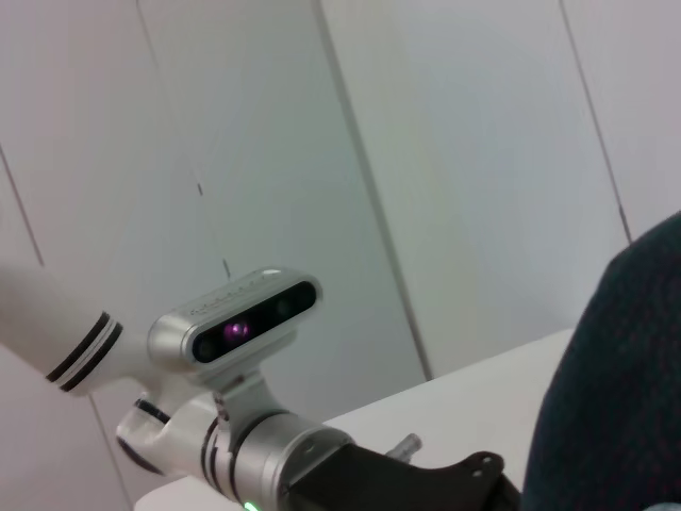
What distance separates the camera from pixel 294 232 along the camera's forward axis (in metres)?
1.300

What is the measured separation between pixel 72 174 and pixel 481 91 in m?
0.795

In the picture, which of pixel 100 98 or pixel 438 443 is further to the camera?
pixel 100 98

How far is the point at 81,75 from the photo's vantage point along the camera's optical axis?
122.0 centimetres

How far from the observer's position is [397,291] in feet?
4.405

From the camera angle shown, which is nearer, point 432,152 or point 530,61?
point 530,61

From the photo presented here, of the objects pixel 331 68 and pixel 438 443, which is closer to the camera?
pixel 438 443

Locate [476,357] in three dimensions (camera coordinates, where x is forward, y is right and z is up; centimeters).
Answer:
(112.2, 22.3, -17.2)

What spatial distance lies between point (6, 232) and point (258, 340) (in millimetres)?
1027

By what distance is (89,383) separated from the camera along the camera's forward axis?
439mm

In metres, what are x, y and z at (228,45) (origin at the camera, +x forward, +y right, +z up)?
(1.269, -0.235, 0.417)

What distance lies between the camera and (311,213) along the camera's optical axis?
130.6cm

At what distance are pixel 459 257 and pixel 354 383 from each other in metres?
0.422

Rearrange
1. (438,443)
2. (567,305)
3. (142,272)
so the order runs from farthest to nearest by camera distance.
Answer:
(142,272) → (567,305) → (438,443)

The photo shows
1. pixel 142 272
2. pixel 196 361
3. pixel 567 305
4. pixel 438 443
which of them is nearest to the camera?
pixel 196 361

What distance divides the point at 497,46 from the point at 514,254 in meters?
0.280

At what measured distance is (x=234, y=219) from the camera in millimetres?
1277

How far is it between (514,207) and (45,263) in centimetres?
86.9

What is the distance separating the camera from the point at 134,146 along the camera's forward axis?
4.064ft

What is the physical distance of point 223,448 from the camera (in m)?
0.373

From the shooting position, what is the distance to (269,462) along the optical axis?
0.343 meters

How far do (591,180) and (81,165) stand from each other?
36.78 inches

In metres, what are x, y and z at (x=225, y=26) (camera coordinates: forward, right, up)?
(1.268, -0.240, 0.454)
